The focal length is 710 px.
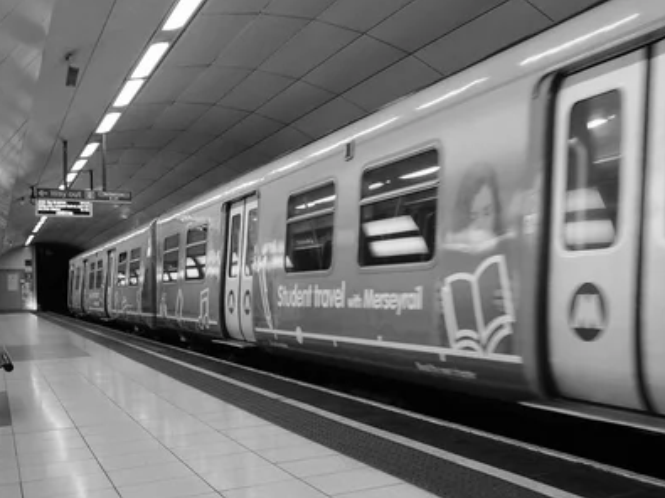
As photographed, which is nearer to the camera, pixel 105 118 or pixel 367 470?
pixel 367 470

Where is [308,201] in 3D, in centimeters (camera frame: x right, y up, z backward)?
(-25, 51, -770)

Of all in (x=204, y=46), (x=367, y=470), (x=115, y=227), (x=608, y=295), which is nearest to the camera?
(x=608, y=295)

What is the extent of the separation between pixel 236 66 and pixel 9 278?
1719 inches

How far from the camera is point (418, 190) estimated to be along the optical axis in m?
5.60

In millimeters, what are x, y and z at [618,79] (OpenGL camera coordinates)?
(1597, 944, -3902)

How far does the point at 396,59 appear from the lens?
1110 centimetres

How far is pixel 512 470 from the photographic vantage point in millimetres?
4289

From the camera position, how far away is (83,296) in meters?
26.9

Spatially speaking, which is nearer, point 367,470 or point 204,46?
point 367,470

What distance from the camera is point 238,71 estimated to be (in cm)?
1240

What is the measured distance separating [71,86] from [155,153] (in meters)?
8.12

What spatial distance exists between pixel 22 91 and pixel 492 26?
6.43 m

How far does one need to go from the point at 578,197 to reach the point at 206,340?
1178cm

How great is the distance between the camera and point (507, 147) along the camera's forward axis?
4615 mm

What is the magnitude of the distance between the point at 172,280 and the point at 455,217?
9273 mm

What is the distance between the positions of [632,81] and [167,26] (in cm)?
666

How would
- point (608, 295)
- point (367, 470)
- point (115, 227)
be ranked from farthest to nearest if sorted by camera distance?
point (115, 227) → point (367, 470) → point (608, 295)

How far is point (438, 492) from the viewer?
12.9 feet

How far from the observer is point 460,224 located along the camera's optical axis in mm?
5008

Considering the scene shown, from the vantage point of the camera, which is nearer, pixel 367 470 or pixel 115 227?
pixel 367 470

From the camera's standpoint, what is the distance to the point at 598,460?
4.63 meters

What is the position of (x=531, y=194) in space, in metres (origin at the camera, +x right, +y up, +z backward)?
(1.23, 0.34, -4.35)
